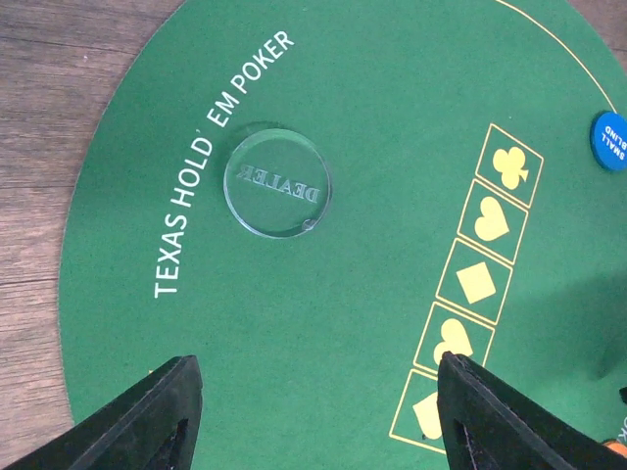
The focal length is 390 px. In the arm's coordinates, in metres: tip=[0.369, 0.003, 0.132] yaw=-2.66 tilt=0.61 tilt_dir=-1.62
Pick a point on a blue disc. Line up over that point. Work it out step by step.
Blue disc: pixel (608, 134)
Where the gripper would land: (246, 321)
Offset right in the picture ≈ 0.297 m
Offset up in the picture ≈ 0.137 m
Picture right, in the arm's axes = (cos(yaw), sin(yaw)) = (cos(-2.66), sin(-2.66)) = (-0.886, -0.463)
Picture up, in the arm's axes = (-sin(yaw), cos(yaw)) = (0.463, -0.886)
Move = offset right · picture right + offset up · picture up = 0.297 · (-0.886, -0.463) + 0.137 · (0.463, -0.886) = (-0.200, -0.259) m
New position = tip + move = (0.369, 0.003) + (-0.200, -0.259) = (0.169, -0.256) m
Distance to move = √((-0.200)² + (-0.259)²) = 0.327 m
Already lined up (within 0.02 m)? 0.327 ≥ 0.02, so no
